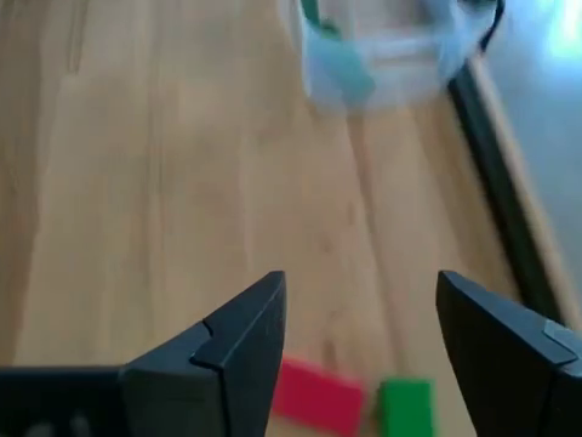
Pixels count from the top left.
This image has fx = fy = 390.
Prompt: Depth of the red block at (315, 392) from the viewer? A rough figure will do.
Response: 9 inches

Prompt: Would you say the small green block at (405, 402) lies more than 4 inches from where the camera is?
Response: Yes

Prompt: Is the point at (383, 165) farther from the camera than the point at (166, 328), or is it the other way around?
Response: The point at (383, 165)

Prompt: What's the z-distance of the point at (133, 101) from the camera? A rough figure will do.
Response: 13 inches

Prompt: From the camera's viewpoint, is the point at (376, 225) closer in than the point at (548, 380)?
Response: No

